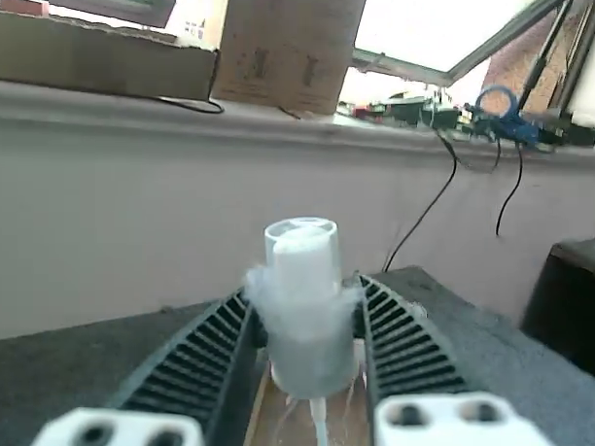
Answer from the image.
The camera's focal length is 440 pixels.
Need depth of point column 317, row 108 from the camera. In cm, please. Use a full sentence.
The distance between the lens and point column 317, row 108 is 64.2 cm.
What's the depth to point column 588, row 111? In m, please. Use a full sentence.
The camera sees point column 588, row 111 at a depth of 1.233 m.
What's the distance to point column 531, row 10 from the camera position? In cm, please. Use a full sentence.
Point column 531, row 10 sits 118.4 cm from the camera.
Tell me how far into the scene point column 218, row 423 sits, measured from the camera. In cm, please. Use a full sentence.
The distance between the lens and point column 218, row 423 is 8.2 cm.
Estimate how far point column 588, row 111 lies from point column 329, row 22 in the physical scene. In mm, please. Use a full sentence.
From point column 329, row 22 to point column 588, row 111 it is 1004 mm.
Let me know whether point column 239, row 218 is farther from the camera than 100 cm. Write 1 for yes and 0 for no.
0
